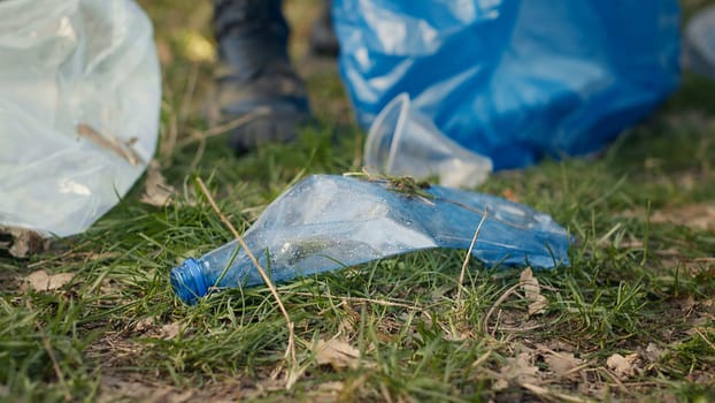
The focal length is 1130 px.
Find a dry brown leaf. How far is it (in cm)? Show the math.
Pixel: (110, 143)
Endpoints: (77, 126), (143, 161)
Apparent span = sqrt((143 - 77)**2 + (161 - 126)**2) = 75 px
True span ~ 6.2 cm
Distance from the camera = focal length * true span / apparent span = 1130 * 6.2 / 75 = 93.4 cm
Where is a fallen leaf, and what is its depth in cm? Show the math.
Pixel: (46, 281)
Endpoints: (25, 283), (74, 275)
Apparent span = sqrt((74 - 25)**2 + (283 - 275)**2) = 50 px
True span ~ 3.6 cm
Distance from the camera = focal length * true span / apparent span = 1130 * 3.6 / 50 = 81.4 cm
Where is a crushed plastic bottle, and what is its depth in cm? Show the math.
Pixel: (370, 234)
Endpoints: (174, 268), (550, 217)
Apparent span = sqrt((550 - 174)**2 + (268 - 217)**2) = 379 px
True span ~ 27.1 cm
Distance from the camera = focal length * true span / apparent span = 1130 * 27.1 / 379 = 80.8 cm
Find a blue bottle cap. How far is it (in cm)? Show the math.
Pixel: (189, 281)
Endpoints: (185, 260), (192, 304)
Apparent span = sqrt((192 - 185)**2 + (304 - 260)**2) = 45 px
True span ~ 3.0 cm
Distance from the camera = focal length * true span / apparent span = 1130 * 3.0 / 45 = 75.3 cm
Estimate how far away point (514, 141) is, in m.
1.135
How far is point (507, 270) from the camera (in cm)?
85.2
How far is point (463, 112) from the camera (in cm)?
110.5
